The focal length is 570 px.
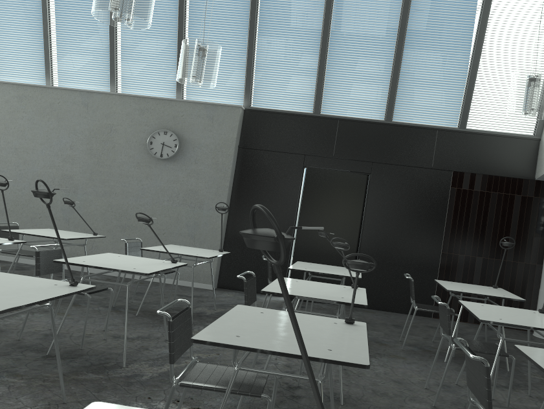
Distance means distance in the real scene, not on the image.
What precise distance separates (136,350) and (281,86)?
4560 mm

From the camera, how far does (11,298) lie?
262 centimetres

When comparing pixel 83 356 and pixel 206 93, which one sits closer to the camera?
pixel 83 356

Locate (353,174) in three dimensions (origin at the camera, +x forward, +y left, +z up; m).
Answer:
(7.80, -1.12, 0.41)

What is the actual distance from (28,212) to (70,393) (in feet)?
18.0

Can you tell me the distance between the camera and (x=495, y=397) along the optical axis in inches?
167

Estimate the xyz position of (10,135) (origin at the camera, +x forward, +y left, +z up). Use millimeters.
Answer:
(8342, 3739, 990)

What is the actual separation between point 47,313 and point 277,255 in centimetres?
338

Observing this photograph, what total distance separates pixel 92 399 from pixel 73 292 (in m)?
0.76

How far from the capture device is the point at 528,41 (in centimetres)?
713

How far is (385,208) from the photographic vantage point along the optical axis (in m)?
7.73

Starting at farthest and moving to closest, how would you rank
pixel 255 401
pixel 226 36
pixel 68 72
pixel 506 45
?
1. pixel 68 72
2. pixel 226 36
3. pixel 506 45
4. pixel 255 401

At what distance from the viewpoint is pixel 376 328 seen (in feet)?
21.0

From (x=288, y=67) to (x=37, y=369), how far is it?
209 inches

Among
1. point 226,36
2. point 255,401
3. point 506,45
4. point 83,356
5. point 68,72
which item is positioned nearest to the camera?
point 255,401

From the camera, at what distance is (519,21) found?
23.4 feet

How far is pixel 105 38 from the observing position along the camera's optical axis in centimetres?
819

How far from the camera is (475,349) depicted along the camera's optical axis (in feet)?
12.8

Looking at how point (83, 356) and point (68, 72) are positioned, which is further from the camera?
point (68, 72)

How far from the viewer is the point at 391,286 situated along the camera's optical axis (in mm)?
7701

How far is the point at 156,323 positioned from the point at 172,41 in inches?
168

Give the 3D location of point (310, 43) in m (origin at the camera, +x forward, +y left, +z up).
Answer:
(7.66, -0.52, 2.16)

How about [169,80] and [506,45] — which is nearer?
[506,45]
